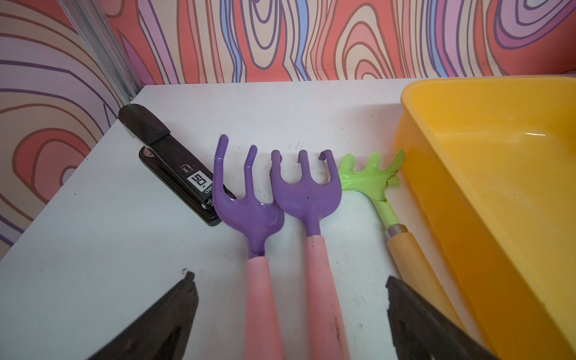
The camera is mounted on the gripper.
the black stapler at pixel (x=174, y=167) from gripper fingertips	15 centimetres
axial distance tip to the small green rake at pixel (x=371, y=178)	14 centimetres
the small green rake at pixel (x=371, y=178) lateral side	right
